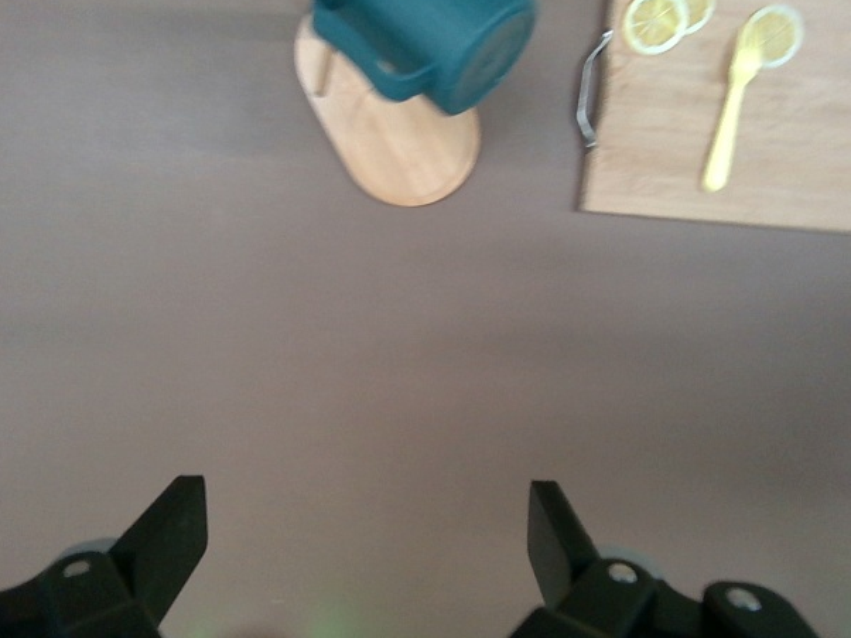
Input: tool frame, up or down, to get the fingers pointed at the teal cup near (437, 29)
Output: Up.
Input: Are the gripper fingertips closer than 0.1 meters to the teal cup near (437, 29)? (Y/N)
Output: N.
